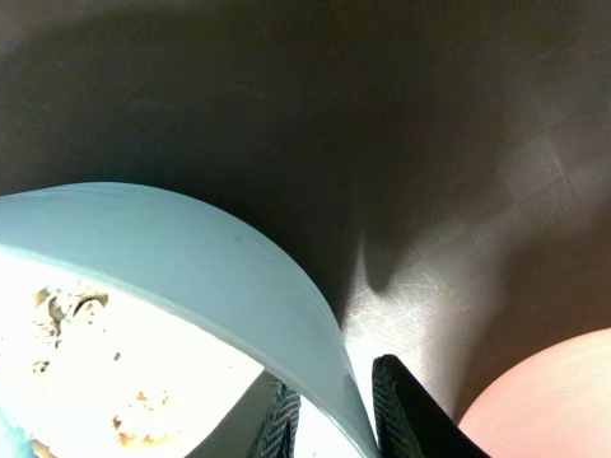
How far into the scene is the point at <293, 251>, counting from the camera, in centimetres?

It's roughly 10.4 cm from the lens.

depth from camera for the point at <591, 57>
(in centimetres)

Roughly 8.0 cm from the viewpoint.

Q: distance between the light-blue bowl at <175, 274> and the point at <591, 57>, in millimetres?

Straight line: 90 mm.

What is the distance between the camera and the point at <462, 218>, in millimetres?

97 mm.

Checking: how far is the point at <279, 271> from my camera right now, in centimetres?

Roughly 9.1 cm.

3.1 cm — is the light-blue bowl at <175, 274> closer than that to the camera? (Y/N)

N

